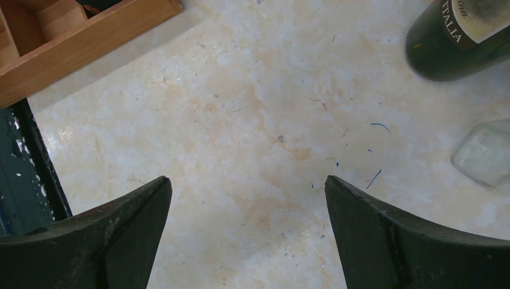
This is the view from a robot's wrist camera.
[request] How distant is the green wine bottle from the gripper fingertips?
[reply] 18.5 centimetres
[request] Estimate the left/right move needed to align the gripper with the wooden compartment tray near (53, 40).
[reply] left: 20.2 centimetres
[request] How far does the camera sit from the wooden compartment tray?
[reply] 26.4 centimetres
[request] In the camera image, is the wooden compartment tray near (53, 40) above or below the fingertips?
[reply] above
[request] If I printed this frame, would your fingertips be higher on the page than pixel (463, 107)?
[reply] no
